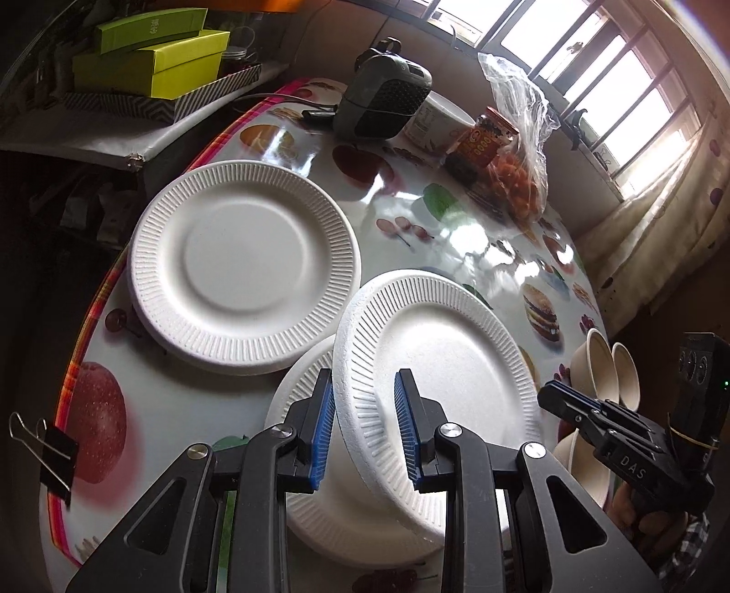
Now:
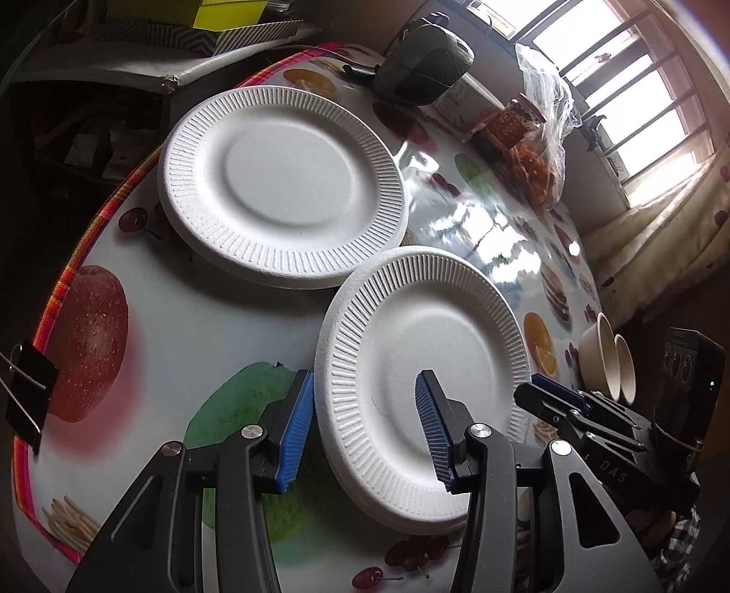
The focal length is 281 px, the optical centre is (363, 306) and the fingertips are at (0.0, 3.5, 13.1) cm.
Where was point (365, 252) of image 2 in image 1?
[317, 325]
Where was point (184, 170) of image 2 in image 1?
[149, 272]
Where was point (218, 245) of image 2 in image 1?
[183, 344]
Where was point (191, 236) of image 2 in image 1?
[161, 337]
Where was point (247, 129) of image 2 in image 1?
[201, 216]
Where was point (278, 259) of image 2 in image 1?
[234, 350]
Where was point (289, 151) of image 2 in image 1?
[241, 232]
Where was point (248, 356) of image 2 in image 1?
[221, 431]
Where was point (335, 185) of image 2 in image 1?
[286, 260]
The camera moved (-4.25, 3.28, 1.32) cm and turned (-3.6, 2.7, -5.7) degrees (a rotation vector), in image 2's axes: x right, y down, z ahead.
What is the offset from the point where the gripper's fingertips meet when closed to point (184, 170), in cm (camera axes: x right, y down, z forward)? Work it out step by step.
Match in image 1: (149, 272)
Lens distortion: too large to triangulate
Depth ~ 12.4 cm
Right of the camera ~ -10.3 cm
Down from the camera ~ -7.8 cm
From the fingertips = (right, down, depth) - fingertips = (-10.3, -7.8, 12.4) - (0.0, 3.5, 13.1) = (-10.3, -11.3, -0.7) cm
Is that point where the fingertips would close? no
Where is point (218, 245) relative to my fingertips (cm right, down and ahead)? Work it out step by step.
Match in image 1: (183, 344)
Lens distortion: too large to triangulate
Depth ~ 12.3 cm
Right of the camera ~ -7.1 cm
Down from the camera ~ -3.0 cm
From the fingertips = (right, down, depth) - fingertips = (-7.1, -3.0, 12.3) - (0.0, 3.5, 13.1) = (-7.1, -6.5, -0.8) cm
Is that point where the fingertips would close? no
